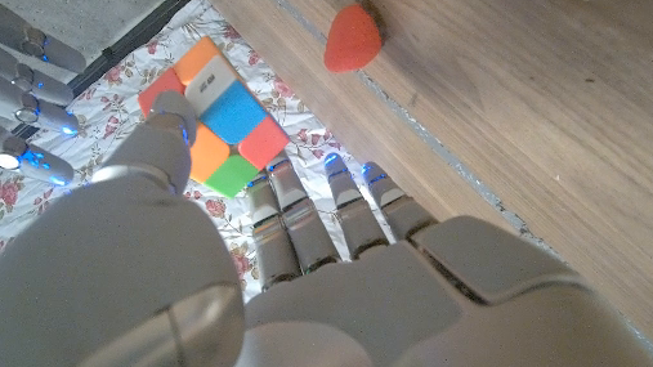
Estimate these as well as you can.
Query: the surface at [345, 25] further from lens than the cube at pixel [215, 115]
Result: Yes
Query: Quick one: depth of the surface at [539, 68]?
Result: Approx. 14.6 cm
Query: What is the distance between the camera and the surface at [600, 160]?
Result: Approx. 15.1 cm
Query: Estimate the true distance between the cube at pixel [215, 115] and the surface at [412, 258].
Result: Approx. 11.1 cm
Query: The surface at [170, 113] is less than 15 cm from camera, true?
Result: Yes
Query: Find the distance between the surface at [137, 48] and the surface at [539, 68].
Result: Approx. 85.0 cm
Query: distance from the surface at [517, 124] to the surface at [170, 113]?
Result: Approx. 18.8 cm
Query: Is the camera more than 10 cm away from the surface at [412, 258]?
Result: No
